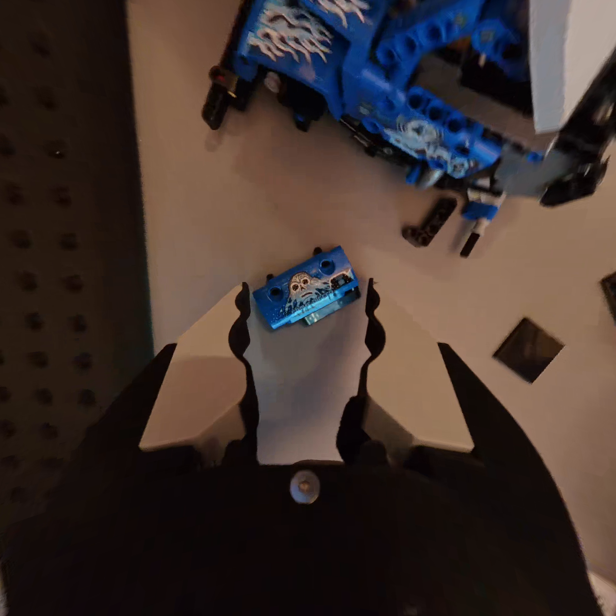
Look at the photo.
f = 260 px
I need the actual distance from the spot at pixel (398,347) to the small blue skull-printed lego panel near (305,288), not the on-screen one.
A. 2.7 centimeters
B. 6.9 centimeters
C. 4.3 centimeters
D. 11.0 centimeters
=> B. 6.9 centimeters
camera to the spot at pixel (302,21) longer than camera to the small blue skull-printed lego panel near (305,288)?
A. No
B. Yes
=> A. No
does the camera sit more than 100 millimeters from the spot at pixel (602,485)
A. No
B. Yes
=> B. Yes
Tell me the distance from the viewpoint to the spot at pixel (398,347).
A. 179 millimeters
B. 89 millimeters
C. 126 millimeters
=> B. 89 millimeters
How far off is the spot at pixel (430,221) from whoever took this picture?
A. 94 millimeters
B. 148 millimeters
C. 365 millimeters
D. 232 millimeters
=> B. 148 millimeters
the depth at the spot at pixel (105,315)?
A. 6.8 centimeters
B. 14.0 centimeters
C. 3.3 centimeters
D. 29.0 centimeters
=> B. 14.0 centimeters
